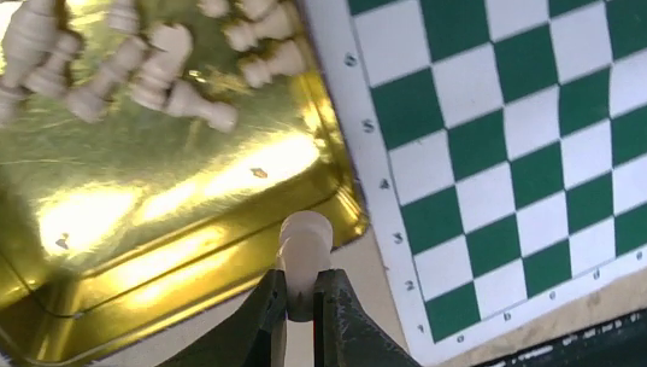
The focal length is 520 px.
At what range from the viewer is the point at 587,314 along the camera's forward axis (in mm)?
383

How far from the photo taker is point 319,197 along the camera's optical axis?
278 mm

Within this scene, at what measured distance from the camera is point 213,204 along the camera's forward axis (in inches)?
10.63

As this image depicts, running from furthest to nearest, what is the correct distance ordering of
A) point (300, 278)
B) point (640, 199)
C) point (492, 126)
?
point (640, 199) → point (492, 126) → point (300, 278)

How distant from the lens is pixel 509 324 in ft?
1.189

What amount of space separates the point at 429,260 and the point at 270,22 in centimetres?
17.6

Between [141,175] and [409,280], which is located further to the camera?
[409,280]

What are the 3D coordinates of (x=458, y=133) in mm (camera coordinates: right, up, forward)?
(77, 28, 294)

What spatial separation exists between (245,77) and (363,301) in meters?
0.159

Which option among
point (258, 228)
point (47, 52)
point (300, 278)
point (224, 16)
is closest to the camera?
point (300, 278)

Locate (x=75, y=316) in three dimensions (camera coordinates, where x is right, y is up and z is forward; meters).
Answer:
(-0.122, -0.066, 0.256)

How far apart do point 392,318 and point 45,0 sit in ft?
0.837

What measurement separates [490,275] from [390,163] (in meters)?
0.115

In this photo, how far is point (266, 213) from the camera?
27.6 centimetres

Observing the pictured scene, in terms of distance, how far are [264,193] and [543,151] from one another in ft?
0.570

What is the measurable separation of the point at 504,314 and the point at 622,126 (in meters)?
0.147

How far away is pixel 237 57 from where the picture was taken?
0.804 ft

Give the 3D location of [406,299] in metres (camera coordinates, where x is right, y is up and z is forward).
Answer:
(0.054, -0.075, 0.330)

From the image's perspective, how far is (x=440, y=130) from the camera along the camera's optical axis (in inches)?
11.46

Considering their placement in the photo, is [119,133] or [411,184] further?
[411,184]

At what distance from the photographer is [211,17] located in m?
0.230

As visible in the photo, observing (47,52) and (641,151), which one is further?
(641,151)

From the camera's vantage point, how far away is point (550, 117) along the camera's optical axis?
1.008 feet
